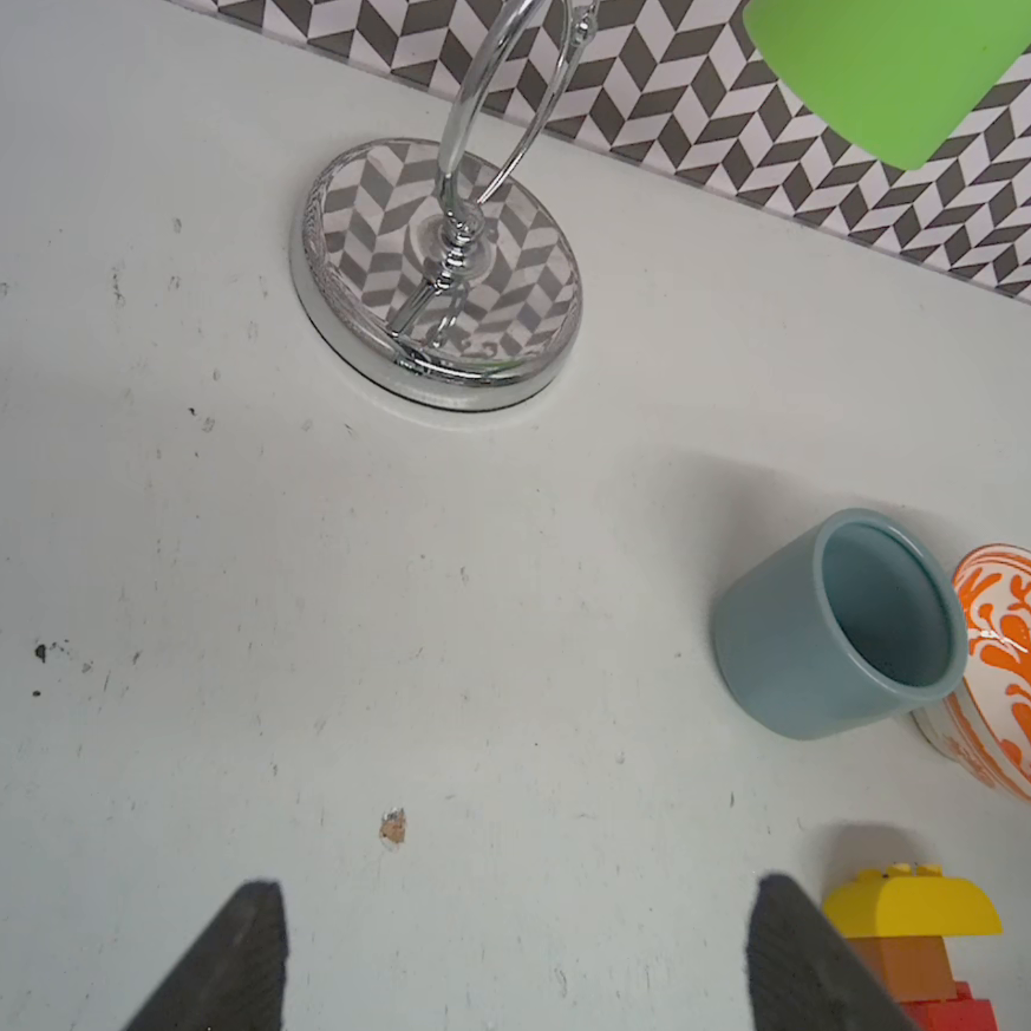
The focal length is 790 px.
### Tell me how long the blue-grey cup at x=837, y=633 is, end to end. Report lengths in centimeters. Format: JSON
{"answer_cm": 9.8}

